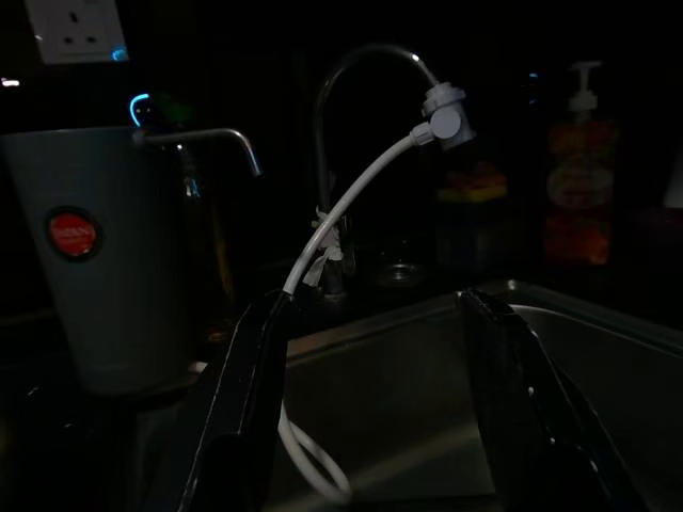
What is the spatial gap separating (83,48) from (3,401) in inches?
14.37

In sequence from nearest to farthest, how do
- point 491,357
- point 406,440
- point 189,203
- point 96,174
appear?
1. point 491,357
2. point 96,174
3. point 189,203
4. point 406,440

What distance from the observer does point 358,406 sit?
53.2 cm

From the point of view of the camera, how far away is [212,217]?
46.8 cm

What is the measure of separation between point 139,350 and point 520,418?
0.392 meters

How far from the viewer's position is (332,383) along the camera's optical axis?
20.26 inches

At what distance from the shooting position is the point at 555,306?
55.8 centimetres

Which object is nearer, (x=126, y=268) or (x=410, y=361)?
(x=126, y=268)

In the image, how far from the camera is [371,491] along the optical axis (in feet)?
1.734

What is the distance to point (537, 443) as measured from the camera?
0.215 feet

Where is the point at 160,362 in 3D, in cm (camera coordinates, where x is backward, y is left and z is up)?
(-40.8, 17.4, -10.8)

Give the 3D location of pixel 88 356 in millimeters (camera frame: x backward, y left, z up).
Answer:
(-385, 230, -97)

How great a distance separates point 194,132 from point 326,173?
206 millimetres

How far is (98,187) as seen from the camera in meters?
0.350

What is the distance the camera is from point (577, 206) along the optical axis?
0.588m

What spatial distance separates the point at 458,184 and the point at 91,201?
462 mm

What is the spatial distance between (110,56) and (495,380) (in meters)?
0.534

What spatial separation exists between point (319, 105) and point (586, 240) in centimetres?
40.4

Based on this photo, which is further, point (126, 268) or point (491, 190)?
point (491, 190)

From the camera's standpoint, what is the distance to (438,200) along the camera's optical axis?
2.109ft

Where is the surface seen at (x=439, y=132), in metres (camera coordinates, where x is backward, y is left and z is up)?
(-0.409, -0.090, 0.110)

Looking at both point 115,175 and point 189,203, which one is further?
point 189,203

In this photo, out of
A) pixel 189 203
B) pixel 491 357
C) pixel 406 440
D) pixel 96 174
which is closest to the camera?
pixel 491 357
